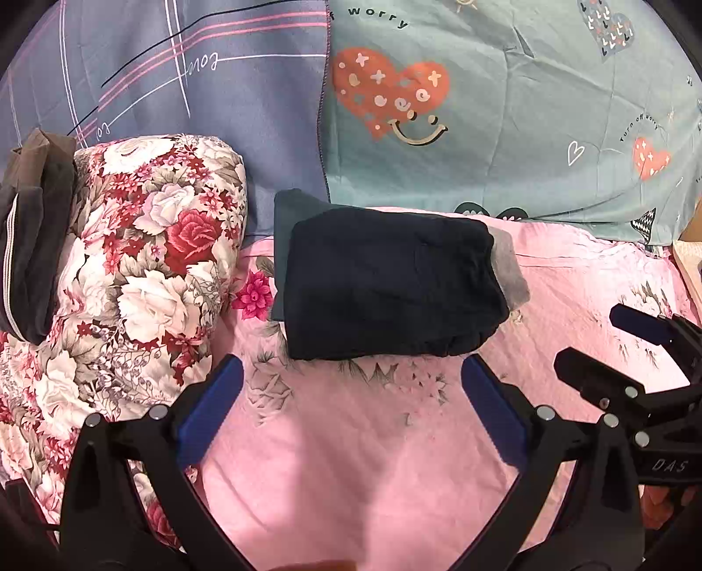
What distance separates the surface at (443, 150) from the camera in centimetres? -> About 35.0 centimetres.
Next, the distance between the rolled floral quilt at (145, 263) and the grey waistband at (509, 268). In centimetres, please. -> About 35.8 centimetres.
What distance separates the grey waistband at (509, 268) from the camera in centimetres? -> About 25.5 centimetres.
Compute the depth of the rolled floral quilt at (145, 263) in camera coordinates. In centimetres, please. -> About 18.7 centimetres.
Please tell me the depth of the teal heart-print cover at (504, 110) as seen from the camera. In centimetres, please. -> About 27.8 centimetres.
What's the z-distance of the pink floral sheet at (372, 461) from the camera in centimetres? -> About 20.6 centimetres.
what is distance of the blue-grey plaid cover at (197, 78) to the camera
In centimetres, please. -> About 24.0 centimetres.
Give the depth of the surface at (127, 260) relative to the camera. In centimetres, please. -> About 17.7 centimetres.
